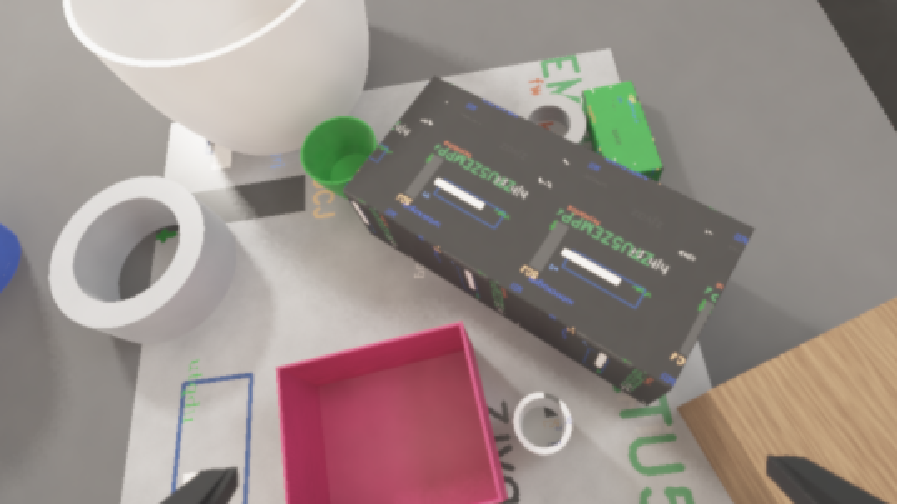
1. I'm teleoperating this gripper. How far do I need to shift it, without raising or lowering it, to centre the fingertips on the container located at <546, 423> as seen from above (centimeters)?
Roughly 3 centimetres
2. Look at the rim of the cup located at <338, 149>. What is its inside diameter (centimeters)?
Roughly 5 centimetres
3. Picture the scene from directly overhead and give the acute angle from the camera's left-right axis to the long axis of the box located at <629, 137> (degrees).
Roughly 82 degrees
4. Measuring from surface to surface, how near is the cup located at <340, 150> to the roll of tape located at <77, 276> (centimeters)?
Roughly 7 centimetres
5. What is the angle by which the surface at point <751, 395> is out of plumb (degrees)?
Roughly 90 degrees
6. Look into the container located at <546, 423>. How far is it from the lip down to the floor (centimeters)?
Roughly 4 centimetres
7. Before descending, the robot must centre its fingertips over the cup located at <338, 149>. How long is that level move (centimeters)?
Roughly 24 centimetres
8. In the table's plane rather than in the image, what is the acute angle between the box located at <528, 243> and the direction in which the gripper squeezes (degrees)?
Roughly 36 degrees
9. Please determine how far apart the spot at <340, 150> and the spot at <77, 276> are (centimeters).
Roughly 20 centimetres
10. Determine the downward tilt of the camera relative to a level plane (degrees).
Roughly 68 degrees
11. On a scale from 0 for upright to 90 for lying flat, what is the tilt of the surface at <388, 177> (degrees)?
Roughly 90 degrees
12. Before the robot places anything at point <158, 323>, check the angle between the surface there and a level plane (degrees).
Roughly 90 degrees
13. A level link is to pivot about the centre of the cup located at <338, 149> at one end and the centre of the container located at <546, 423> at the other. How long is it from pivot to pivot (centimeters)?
Roughly 22 centimetres
